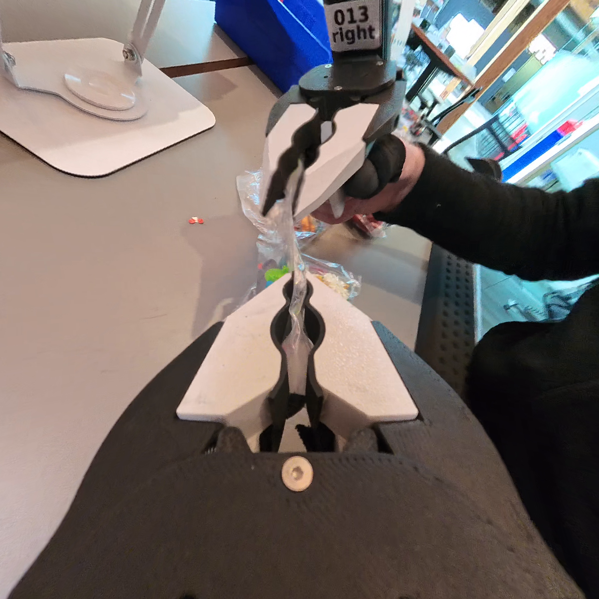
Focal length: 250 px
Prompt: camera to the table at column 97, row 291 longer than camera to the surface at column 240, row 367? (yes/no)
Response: Yes

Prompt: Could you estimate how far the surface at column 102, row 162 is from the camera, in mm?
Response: 245mm

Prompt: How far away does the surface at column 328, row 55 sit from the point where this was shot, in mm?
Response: 414mm

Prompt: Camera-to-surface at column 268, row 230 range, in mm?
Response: 308mm

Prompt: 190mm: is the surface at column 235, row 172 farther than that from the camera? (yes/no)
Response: Yes

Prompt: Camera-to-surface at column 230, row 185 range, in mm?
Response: 319mm

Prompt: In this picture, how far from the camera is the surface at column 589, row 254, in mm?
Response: 304mm

